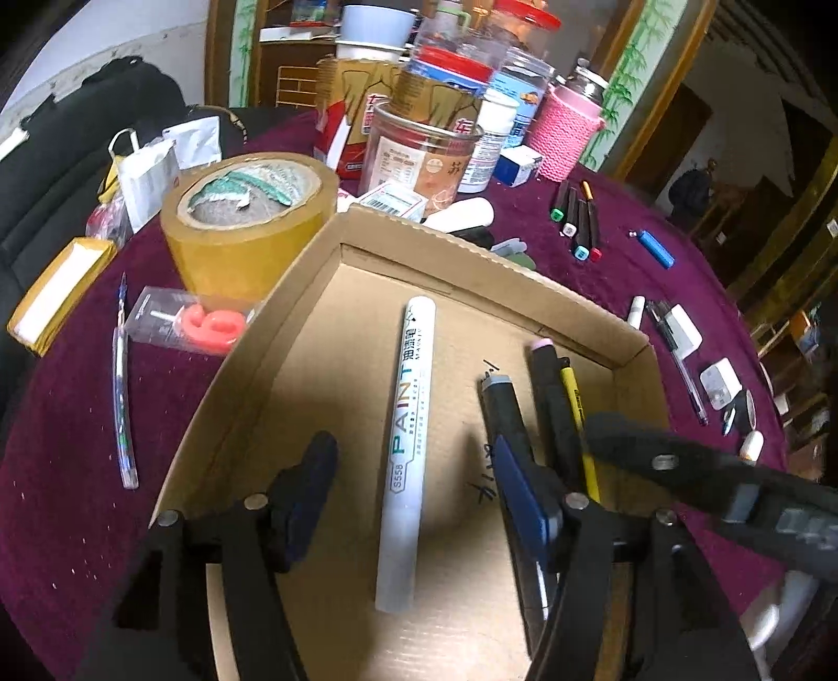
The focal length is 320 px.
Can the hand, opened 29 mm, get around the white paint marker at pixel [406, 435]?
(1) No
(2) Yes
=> (2)
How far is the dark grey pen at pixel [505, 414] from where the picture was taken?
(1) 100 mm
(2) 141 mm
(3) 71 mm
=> (2)
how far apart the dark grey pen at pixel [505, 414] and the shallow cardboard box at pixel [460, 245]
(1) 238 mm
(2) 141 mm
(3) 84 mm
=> (3)
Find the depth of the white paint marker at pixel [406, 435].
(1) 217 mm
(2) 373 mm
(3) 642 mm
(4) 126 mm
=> (4)
